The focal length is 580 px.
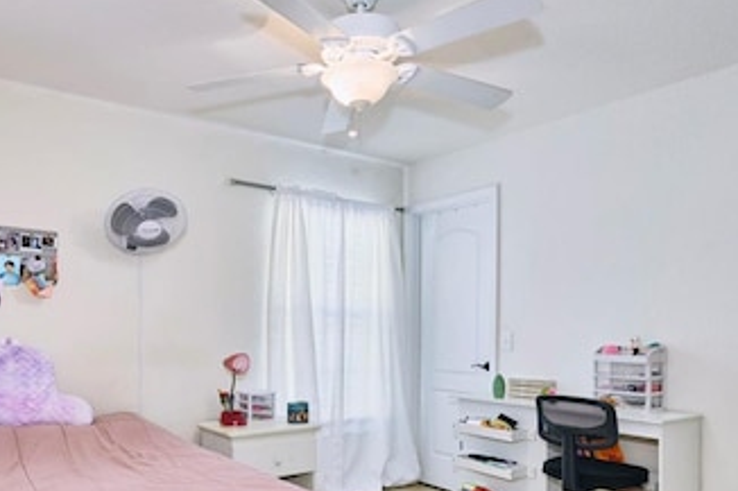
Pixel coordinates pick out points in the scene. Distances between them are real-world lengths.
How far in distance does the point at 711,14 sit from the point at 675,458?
1.91 meters

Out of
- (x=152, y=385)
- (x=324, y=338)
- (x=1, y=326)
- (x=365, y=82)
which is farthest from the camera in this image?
(x=324, y=338)

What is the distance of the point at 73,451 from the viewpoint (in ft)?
7.24

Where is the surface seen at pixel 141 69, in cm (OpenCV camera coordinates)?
(-114, -85, 288)

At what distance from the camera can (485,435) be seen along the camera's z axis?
3347 mm

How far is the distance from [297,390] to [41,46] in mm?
2434

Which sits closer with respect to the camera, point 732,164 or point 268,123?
point 732,164

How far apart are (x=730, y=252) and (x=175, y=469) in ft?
9.02

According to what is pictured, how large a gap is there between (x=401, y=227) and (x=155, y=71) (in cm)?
227

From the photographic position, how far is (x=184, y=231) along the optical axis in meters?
3.34

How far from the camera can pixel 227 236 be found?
3676 millimetres

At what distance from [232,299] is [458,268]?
166cm

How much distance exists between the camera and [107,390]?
3.03 meters

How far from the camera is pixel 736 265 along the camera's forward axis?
3.04 m

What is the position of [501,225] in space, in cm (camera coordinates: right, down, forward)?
(83, -10, 405)

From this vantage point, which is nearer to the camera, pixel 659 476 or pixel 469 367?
pixel 659 476

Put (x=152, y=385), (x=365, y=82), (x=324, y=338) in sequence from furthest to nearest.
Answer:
(x=324, y=338)
(x=152, y=385)
(x=365, y=82)

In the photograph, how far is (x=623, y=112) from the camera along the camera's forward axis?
3551 millimetres

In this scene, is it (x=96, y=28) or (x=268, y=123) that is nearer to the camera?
(x=96, y=28)

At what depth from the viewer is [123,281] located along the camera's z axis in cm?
319

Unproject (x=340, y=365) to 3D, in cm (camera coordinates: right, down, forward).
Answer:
(-22, 85, 396)

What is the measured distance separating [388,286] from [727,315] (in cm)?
204

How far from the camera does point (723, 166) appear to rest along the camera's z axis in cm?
315
